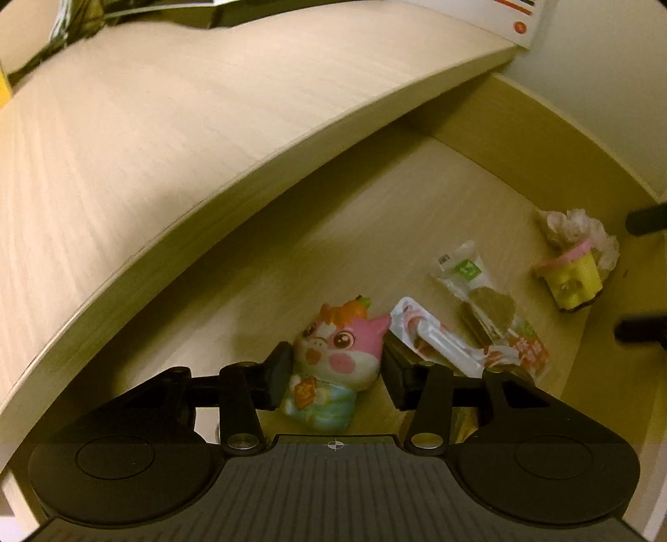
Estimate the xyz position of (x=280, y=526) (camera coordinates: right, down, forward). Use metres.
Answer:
(-0.010, 0.039, 0.040)

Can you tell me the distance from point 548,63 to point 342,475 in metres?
0.32

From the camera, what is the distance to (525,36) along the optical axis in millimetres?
178

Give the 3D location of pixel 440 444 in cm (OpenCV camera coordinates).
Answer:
(2.2, 3.5, 6.1)

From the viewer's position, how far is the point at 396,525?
0.131 feet

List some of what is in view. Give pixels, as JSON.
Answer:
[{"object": "green-label snack packet", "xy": [480, 292]}]

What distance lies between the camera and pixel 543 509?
3.7cm

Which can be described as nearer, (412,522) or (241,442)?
(412,522)

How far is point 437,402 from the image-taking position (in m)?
0.08

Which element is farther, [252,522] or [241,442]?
[241,442]

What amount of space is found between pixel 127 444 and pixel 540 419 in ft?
0.32

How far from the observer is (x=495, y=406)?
0.07m

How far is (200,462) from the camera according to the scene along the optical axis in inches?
2.08

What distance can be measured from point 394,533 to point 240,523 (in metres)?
0.03

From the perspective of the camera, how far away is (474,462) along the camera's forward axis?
0.173 feet

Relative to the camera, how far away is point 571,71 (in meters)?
0.17
